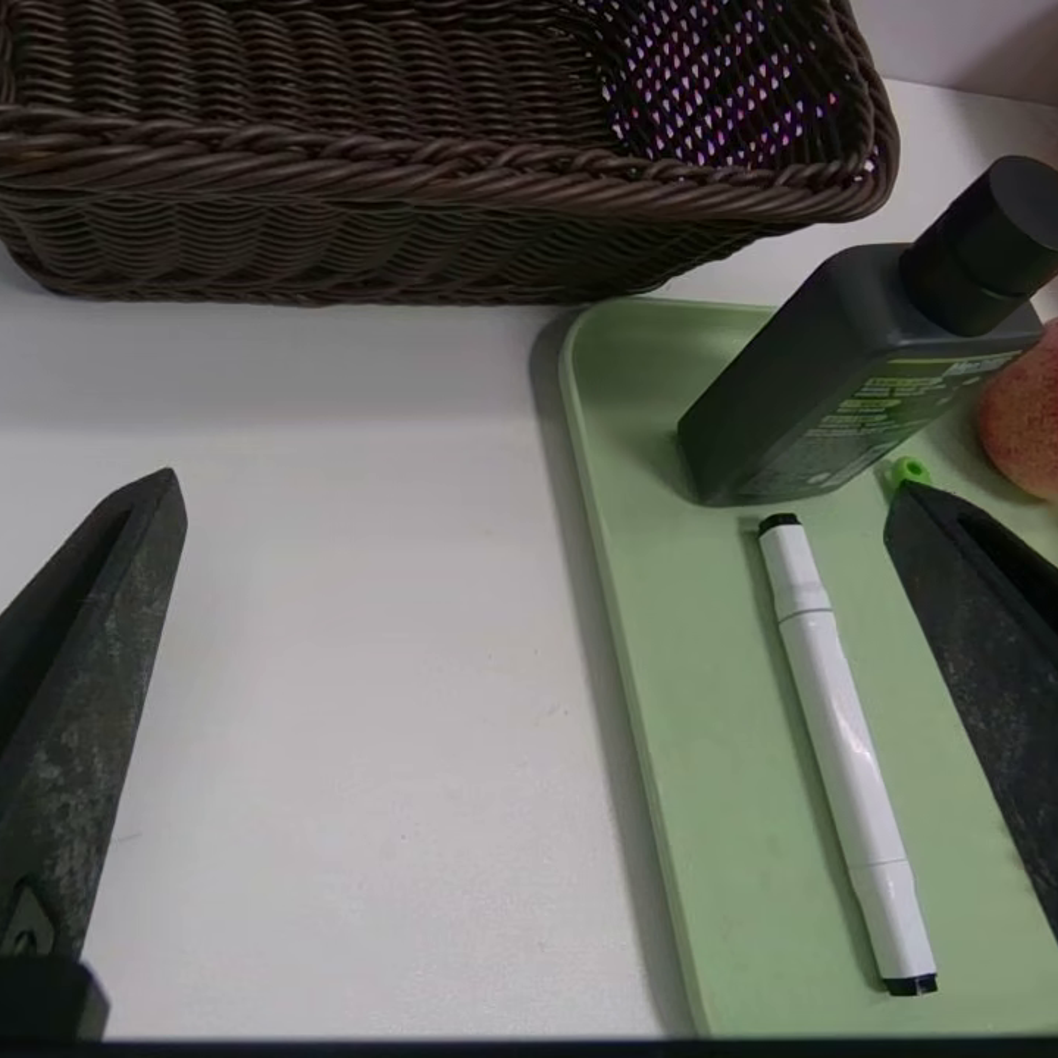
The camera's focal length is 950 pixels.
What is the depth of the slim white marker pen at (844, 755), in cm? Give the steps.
True span ≈ 15.1 cm
Edges: (771, 517), (917, 993)
Apparent span = sqrt((917 - 771)^2 + (993 - 517)^2) = 498 px
Depth = focal length * true span / apparent span = 950 * 15.1 / 498 = 28.8 cm
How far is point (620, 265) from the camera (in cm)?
32.5
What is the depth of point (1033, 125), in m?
0.51
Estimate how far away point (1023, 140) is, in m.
0.50
